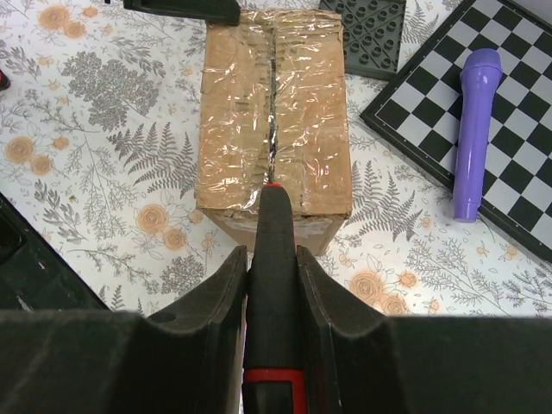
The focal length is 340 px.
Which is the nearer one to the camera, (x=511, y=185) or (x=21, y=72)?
(x=511, y=185)

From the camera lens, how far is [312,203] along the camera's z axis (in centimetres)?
22.9

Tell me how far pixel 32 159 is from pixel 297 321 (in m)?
0.499

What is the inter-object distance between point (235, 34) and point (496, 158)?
38.2 centimetres

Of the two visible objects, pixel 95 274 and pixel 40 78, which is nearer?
pixel 95 274

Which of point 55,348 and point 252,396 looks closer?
point 55,348

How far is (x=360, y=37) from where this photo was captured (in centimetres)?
49.4

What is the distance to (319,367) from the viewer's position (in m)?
0.071

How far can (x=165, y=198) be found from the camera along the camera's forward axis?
0.451 m

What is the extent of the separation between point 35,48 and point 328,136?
0.514 m

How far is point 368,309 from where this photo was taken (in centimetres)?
8.2

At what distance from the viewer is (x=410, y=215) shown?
451 mm

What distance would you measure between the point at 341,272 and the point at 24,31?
1.931ft

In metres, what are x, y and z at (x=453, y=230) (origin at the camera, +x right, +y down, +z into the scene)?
(0.235, 0.026, 0.446)

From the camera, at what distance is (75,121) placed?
476 millimetres

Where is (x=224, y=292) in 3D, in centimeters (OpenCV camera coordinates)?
(-1.4, 2.3, 9.3)

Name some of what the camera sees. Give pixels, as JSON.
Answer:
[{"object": "red band", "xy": [276, 375]}]

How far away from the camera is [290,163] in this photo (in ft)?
0.773
